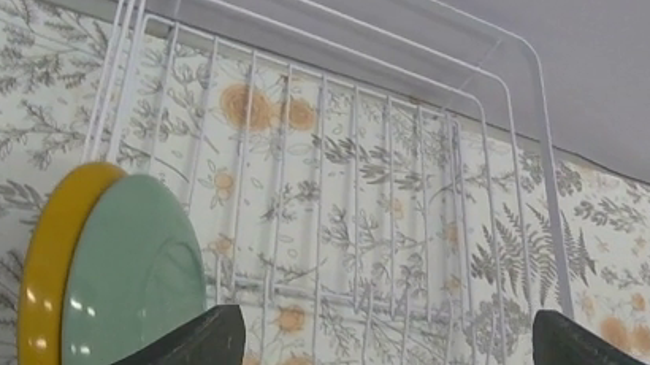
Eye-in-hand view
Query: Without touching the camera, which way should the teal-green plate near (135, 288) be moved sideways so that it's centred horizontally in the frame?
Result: Right.
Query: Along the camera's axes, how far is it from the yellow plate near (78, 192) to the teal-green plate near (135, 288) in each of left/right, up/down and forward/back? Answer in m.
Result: Right: 0.017 meters, then down: 0.042 meters, then forward: 0.018 meters.
